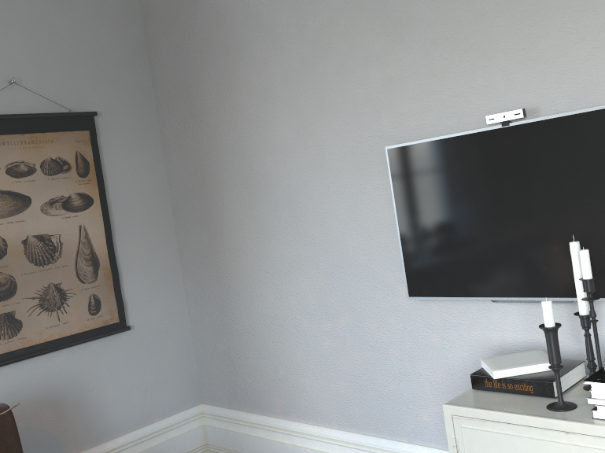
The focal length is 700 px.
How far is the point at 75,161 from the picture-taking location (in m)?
3.48

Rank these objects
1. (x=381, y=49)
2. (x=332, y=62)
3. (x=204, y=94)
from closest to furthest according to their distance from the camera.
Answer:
(x=381, y=49) → (x=332, y=62) → (x=204, y=94)

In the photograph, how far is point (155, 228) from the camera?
12.5 feet

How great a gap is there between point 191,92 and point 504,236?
190cm

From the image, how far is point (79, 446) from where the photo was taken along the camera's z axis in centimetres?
345

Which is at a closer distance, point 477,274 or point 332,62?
point 477,274

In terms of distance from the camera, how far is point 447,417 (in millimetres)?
2096

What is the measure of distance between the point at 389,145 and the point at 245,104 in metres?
0.88

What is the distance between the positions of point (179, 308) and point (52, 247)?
82cm

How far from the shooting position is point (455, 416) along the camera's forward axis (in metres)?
2.07

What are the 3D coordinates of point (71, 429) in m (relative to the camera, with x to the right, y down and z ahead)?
(-1.12, 0.98, 3.42)

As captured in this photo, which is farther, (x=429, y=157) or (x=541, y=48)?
(x=429, y=157)

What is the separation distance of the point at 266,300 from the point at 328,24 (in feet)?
4.42

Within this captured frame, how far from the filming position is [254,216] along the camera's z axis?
11.2 ft

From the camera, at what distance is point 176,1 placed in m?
3.59

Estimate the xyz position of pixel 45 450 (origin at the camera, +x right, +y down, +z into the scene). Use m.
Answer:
(-1.21, 1.05, 3.33)

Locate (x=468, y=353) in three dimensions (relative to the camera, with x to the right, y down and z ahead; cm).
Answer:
(63, 48, 263)

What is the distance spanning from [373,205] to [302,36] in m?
0.81

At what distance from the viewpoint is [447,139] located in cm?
251

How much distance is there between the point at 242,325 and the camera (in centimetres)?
359

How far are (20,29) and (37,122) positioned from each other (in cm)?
46

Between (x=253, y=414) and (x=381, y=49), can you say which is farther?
(x=253, y=414)

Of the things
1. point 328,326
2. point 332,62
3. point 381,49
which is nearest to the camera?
point 381,49
